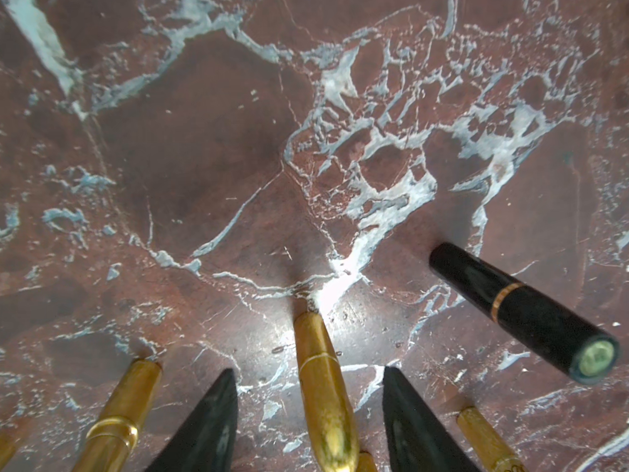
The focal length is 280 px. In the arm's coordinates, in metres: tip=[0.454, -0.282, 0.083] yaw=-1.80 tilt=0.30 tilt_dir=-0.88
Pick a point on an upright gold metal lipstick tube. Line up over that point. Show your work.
Upright gold metal lipstick tube: pixel (326, 404)
Spot straight below the gripper: (289, 293)
Gap right in the image: about 0.007 m
Gap up in the image: about -0.016 m
Image right, in the arm's axes = (cos(yaw), sin(yaw)) = (cos(-1.80), sin(-1.80)) = (-0.227, -0.974)
Image up, in the arm's axes = (-sin(yaw), cos(yaw)) = (0.974, -0.227)
Move = gap right * image right + gap up * image up = 0.007 * (-0.227, -0.974) + (-0.016) * (0.974, -0.227) = (-0.017, -0.003) m
Goal = tip + move = (0.454, -0.282) + (-0.017, -0.003) = (0.437, -0.285) m
Distance to move = sqrt((-0.017)^2 + (-0.003)^2) = 0.017 m
Already lined up (within 0.02 m)? 0.017 < 0.02, so yes
